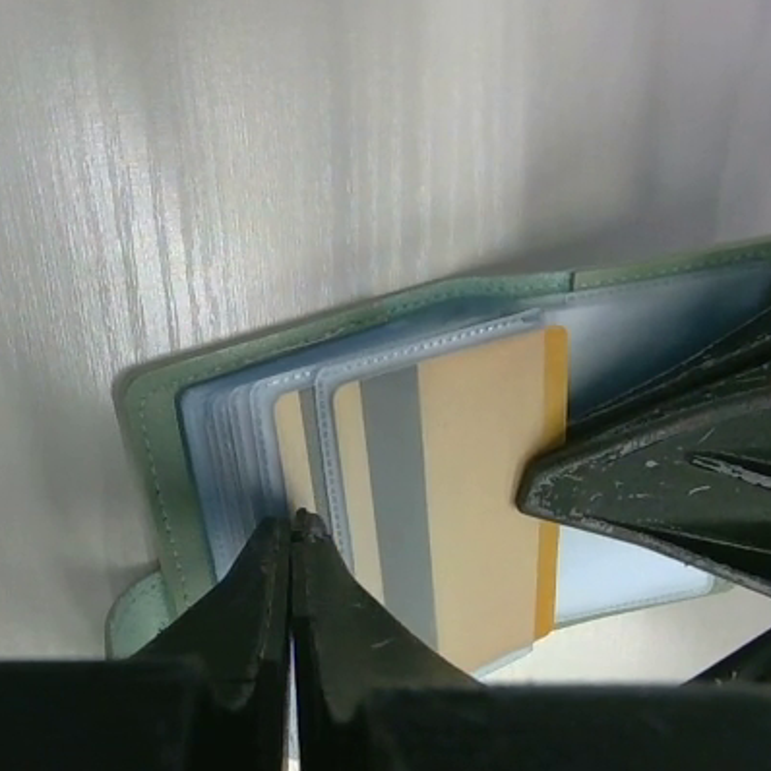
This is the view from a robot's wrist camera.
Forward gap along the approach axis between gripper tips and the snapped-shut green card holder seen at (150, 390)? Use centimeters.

1.4

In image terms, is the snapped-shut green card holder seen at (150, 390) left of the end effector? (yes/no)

Yes

